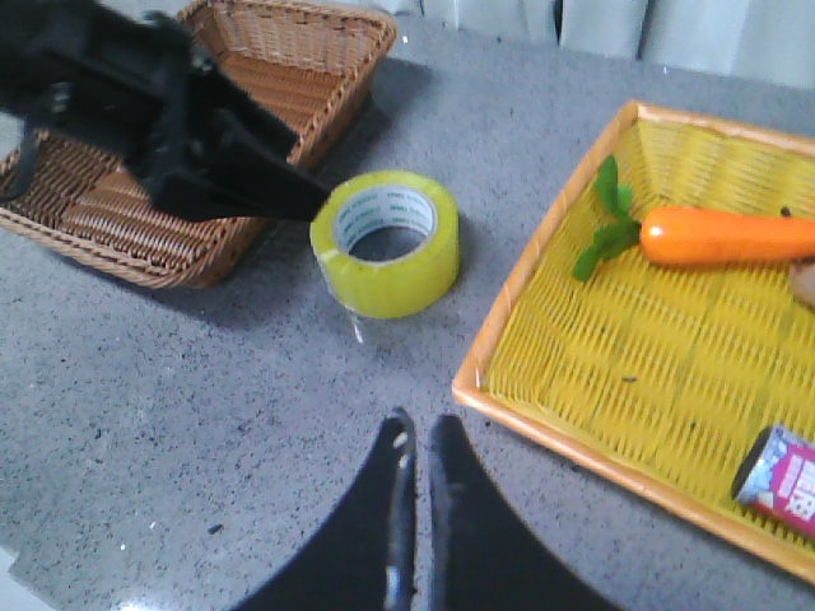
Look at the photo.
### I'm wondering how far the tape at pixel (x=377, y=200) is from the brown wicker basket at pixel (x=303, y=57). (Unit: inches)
Around 9.3 in, point to point.

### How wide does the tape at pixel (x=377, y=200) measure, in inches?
4.2 in

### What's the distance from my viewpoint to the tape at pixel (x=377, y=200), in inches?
19.7 in, roughly.

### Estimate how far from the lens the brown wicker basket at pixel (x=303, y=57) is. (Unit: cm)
Roughly 64.5 cm from the viewpoint.

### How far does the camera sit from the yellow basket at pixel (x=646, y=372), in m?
I'd say 0.410 m.

